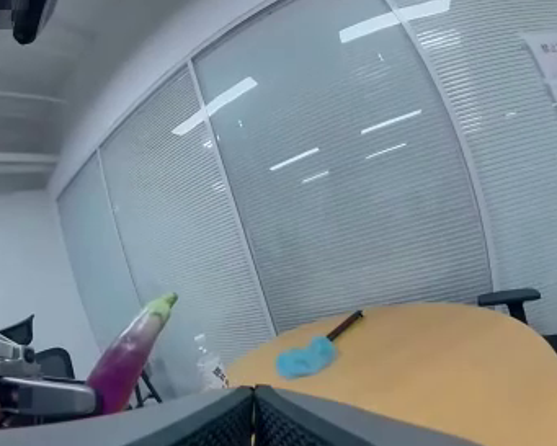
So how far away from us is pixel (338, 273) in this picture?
1.14 m
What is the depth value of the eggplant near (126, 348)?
0.20 m
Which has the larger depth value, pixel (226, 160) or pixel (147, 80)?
pixel (147, 80)
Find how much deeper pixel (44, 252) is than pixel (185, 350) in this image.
0.45 m
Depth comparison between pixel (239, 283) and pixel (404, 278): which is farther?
pixel (239, 283)
